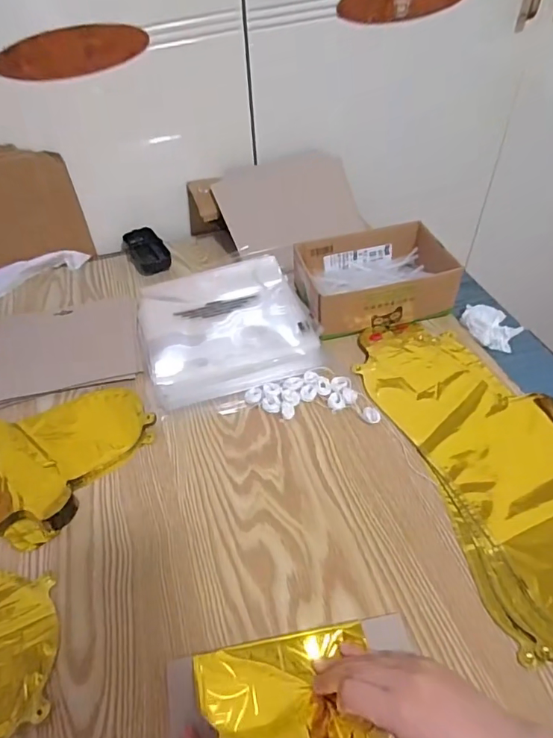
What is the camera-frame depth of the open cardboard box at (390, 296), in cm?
63.6
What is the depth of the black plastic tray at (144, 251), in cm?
75.8
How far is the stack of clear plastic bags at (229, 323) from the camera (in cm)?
64.3
